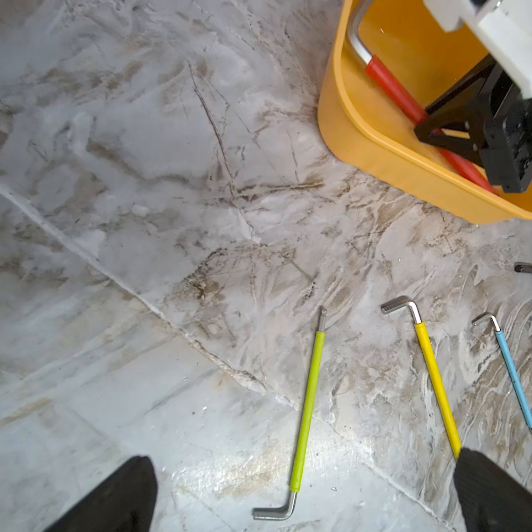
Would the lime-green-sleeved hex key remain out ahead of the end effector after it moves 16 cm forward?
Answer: no
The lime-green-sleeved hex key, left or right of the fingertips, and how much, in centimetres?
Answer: 2.0 cm to the left
